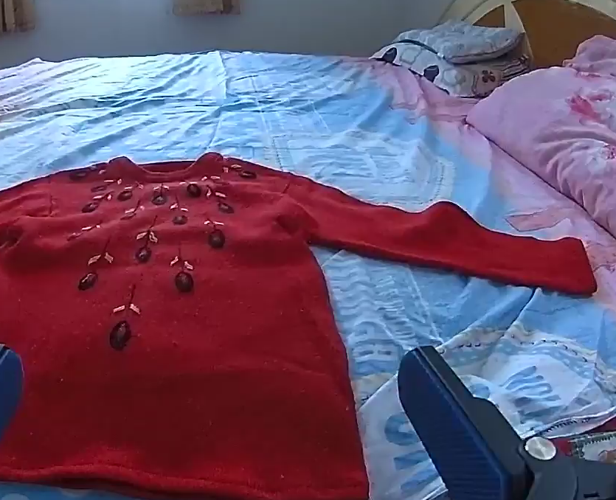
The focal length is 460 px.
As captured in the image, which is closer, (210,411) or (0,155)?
(210,411)

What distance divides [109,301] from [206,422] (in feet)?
0.507

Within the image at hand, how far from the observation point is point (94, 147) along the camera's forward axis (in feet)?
2.383

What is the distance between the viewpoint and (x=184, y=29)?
85.11 inches

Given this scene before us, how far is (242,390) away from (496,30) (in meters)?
1.587

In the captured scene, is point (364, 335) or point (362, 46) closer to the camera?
point (364, 335)

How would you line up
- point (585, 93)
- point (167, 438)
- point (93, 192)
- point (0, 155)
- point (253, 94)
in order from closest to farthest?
point (167, 438) < point (93, 192) < point (0, 155) < point (585, 93) < point (253, 94)

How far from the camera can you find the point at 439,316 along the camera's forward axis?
0.448 m

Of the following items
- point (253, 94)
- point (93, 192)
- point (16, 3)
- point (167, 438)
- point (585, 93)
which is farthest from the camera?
point (16, 3)

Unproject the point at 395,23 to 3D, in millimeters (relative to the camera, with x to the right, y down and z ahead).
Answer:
(562, -1273, 2365)

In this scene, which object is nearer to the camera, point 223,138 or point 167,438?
point 167,438

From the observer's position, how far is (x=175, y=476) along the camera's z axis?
28.5 centimetres

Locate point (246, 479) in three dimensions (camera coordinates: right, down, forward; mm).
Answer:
(-36, 165, 294)

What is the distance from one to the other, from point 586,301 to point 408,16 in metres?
2.225

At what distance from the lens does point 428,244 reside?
53.4cm

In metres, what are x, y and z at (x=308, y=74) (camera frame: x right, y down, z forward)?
(0.016, -0.567, 1.410)

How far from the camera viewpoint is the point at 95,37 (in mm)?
2070

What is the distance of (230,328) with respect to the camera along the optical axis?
1.294ft

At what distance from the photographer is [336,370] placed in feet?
1.219

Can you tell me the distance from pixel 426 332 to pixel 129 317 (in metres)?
0.280

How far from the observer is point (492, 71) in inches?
52.20

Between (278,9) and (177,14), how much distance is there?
546mm

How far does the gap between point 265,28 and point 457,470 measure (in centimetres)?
249.1
